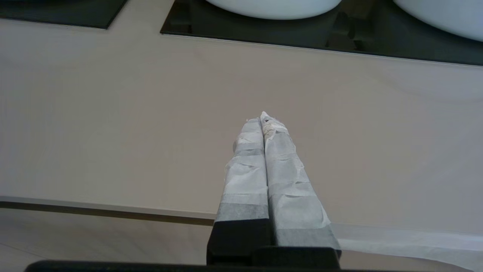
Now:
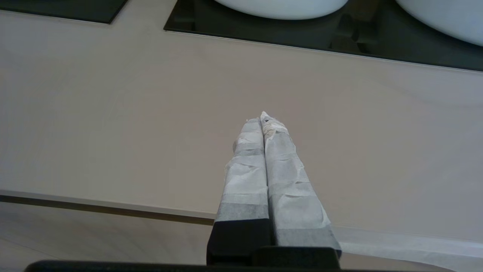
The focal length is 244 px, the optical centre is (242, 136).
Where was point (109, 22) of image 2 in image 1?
[106, 28]
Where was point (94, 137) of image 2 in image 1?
[91, 141]
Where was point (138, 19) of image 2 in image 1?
[135, 23]
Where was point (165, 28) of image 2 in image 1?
[162, 31]
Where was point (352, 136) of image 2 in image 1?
[351, 133]
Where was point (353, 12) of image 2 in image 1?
[349, 10]
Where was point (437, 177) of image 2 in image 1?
[438, 173]
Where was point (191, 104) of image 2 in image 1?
[187, 106]
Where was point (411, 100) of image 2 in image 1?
[410, 96]
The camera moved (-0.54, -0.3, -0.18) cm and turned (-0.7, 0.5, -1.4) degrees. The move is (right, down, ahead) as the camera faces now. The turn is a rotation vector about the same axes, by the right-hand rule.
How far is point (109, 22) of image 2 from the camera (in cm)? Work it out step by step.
In image 1: (106, 28)
Lens distortion: small
Corrected for the turn = (106, 28) rotated by (0.7, -0.5, 1.4) degrees = (105, 21)
Disparity in x = 105 - 109 = -4 px, too small to triangulate
Estimated depth ~ 37.1 cm
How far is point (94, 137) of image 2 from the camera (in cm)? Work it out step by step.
In image 1: (91, 141)
Lens distortion: small
Corrected for the turn = (91, 141) rotated by (0.7, -0.5, 1.4) degrees = (88, 134)
Disparity in x = 88 - 94 = -6 px, too small to triangulate
Estimated depth ~ 26.0 cm
